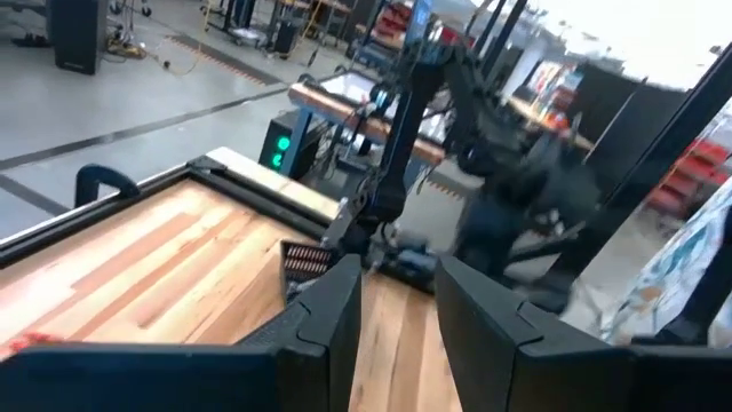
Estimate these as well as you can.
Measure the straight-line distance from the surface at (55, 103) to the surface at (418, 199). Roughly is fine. The 3D distance between the surface at (55, 103) and the surface at (418, 199) comes to 2.75 m.
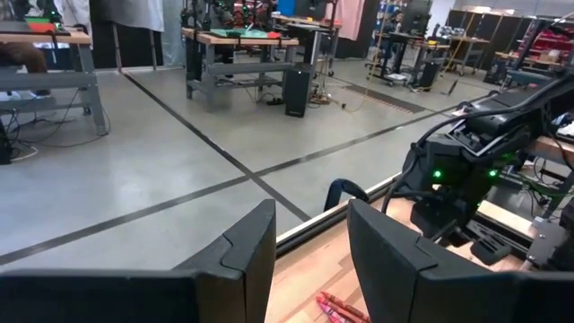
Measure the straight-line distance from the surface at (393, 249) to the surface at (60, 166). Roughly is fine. The 3D distance between the surface at (393, 249) and the surface at (60, 166) comes to 2.79 m.
